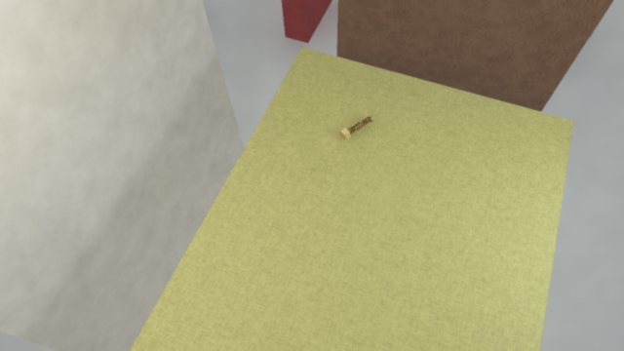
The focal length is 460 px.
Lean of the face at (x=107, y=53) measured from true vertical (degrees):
0
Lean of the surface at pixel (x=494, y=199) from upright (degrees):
90
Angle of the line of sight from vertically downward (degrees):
30
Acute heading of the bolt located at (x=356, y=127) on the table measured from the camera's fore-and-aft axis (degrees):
58
